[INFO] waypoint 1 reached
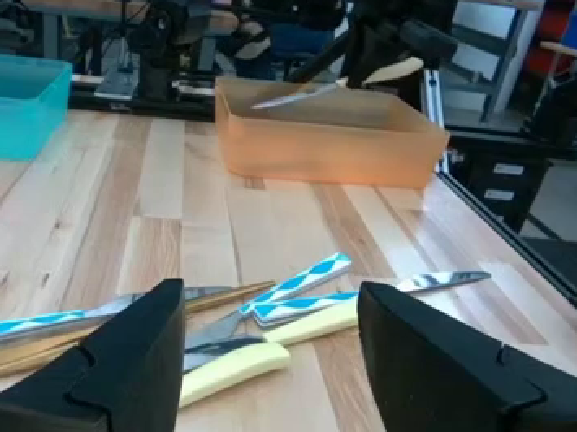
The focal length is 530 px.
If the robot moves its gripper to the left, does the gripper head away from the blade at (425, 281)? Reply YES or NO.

YES

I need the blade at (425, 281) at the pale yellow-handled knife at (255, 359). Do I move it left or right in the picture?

left

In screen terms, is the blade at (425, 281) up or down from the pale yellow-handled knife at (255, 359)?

up

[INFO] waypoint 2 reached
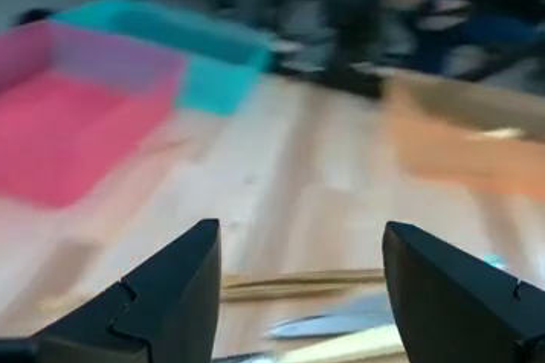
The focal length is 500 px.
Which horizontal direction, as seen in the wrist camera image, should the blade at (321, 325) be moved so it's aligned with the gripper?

left

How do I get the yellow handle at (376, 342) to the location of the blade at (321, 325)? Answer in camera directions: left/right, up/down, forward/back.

left by 33 millimetres, up by 5 millimetres and forward by 16 millimetres

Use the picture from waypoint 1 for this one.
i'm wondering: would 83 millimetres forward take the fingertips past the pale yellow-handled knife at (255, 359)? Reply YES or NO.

NO

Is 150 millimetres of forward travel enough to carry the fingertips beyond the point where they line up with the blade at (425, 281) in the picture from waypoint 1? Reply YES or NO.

NO

